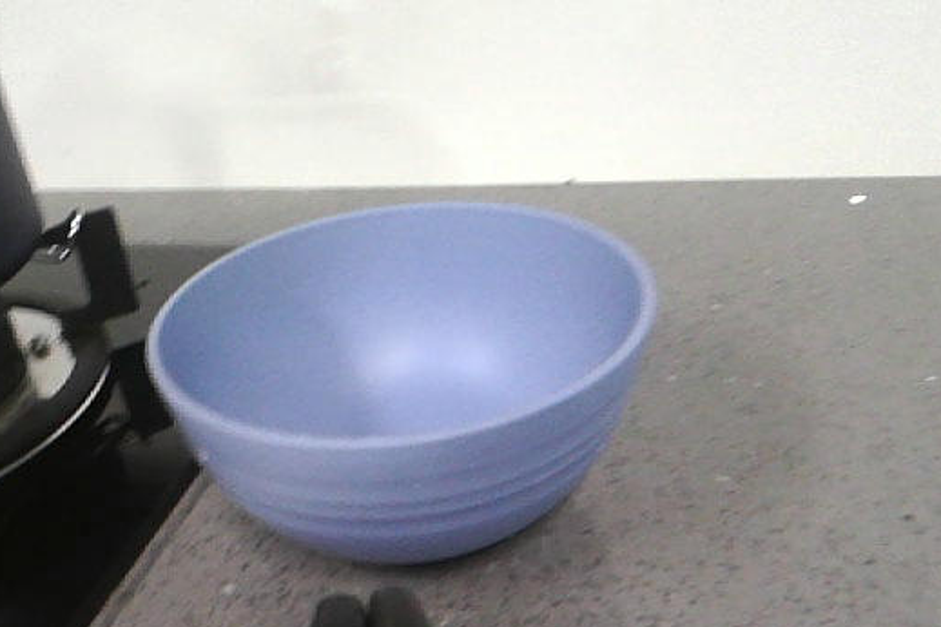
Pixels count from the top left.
Please work out how wide the lighter blue bowl is. Report lengths in inches. No need to be exact. Format: JSON
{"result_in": 5}
How far does the lighter blue bowl lie from the point of view of this shot? Report lengths in inches. No need to be exact. Format: JSON
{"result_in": 13}
